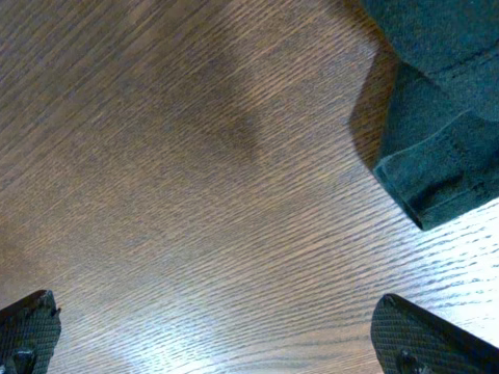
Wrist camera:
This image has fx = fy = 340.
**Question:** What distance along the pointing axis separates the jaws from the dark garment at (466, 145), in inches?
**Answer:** 2 inches

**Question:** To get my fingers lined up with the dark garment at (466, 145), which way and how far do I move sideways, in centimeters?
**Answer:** 9 centimeters to the right

